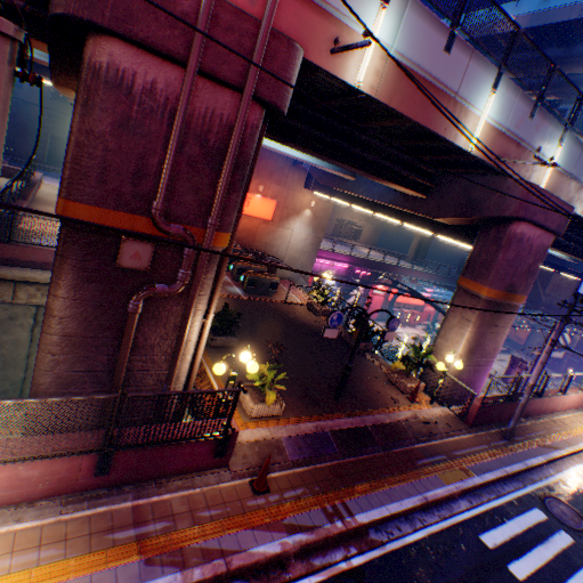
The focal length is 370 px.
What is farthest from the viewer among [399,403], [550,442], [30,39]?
[550,442]

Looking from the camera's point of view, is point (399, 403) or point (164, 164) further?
point (399, 403)

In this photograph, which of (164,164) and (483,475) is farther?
(483,475)

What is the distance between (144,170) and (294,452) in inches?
301

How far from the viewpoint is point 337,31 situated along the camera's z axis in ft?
26.3

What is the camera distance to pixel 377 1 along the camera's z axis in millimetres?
8116

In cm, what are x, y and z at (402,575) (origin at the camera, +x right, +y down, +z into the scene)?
(230, 579, 789)

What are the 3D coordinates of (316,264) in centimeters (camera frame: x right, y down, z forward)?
(259, -289, 3659)

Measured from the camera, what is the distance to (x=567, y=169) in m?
14.5

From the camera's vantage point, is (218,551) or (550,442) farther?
(550,442)

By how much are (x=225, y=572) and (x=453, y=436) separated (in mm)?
9328

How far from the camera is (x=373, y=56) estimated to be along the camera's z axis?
28.5 feet

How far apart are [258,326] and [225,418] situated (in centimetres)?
766

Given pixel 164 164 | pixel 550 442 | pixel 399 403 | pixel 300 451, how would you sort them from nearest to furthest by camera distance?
pixel 164 164, pixel 300 451, pixel 399 403, pixel 550 442

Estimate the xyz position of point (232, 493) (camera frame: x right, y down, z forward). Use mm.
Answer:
(-1247, 4282, 8267)

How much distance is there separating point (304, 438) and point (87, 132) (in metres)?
8.74

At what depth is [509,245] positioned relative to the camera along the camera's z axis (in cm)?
1353

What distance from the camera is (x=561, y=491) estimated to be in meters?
12.3

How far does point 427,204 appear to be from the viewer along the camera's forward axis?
16.0 meters

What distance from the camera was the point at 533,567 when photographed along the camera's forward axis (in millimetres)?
9051

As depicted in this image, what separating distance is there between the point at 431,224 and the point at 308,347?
28.0ft

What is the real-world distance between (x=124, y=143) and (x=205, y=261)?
105 inches

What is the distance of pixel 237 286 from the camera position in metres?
20.6
